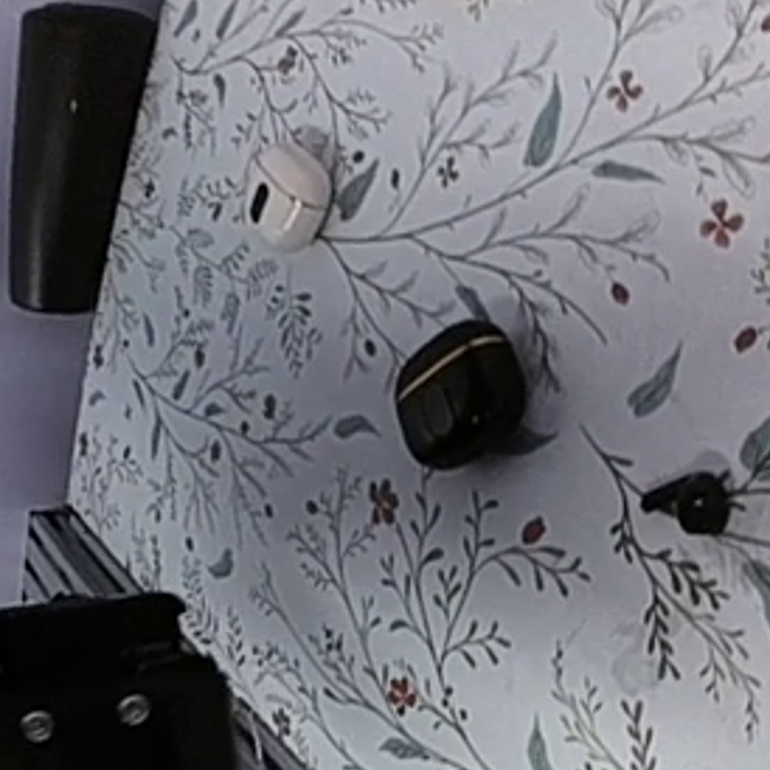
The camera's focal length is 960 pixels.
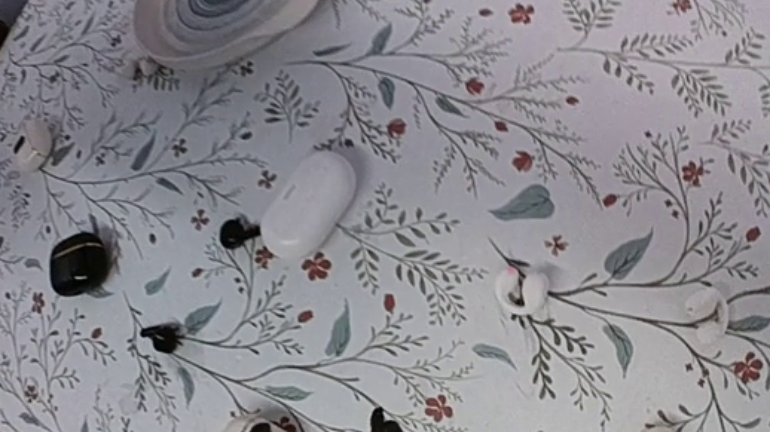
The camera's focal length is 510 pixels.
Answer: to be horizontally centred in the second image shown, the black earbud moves right.
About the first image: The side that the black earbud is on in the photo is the right.
